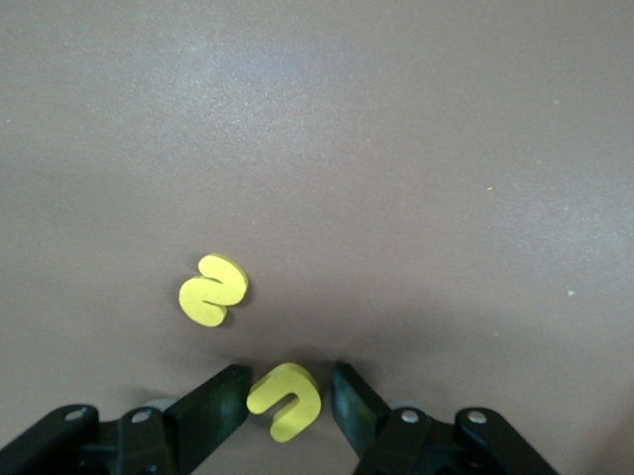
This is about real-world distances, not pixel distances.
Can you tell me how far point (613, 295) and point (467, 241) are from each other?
0.214 feet

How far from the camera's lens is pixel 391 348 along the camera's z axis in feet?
0.498

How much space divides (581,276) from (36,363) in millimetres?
217

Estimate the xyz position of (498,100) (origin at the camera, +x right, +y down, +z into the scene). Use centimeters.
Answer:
(6.9, -5.4, 14.8)

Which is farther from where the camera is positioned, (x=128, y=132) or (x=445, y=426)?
(x=128, y=132)

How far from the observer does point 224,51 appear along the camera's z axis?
142 mm

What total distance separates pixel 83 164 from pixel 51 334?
0.067 metres

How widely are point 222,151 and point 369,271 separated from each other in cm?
7.2

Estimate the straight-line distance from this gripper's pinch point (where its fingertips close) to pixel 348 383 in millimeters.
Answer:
38

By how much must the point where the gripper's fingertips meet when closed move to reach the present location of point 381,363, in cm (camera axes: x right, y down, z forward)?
(3.6, -1.0, -1.2)

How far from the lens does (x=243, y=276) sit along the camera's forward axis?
141 mm

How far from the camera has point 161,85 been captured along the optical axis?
0.467 ft

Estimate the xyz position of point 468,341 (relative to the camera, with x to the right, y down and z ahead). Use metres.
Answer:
(0.059, 0.041, 0.153)

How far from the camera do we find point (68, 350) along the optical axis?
14.7 centimetres

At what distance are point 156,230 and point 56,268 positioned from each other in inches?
1.60

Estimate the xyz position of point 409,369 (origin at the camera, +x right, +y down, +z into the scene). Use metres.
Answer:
(0.036, 0.052, 0.153)

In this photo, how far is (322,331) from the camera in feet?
0.493

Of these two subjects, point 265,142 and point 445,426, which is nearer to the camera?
point 445,426

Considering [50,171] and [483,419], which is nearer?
[483,419]

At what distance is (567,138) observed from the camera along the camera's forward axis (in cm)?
14.9

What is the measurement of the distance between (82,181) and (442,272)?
0.142 m

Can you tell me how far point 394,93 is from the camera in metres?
0.146

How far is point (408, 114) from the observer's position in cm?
14.7

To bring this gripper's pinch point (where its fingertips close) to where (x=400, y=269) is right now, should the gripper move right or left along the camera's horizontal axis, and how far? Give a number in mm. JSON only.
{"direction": "right", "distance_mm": 43}

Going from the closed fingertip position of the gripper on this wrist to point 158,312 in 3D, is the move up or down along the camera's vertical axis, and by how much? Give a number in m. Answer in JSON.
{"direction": "up", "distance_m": 0.031}
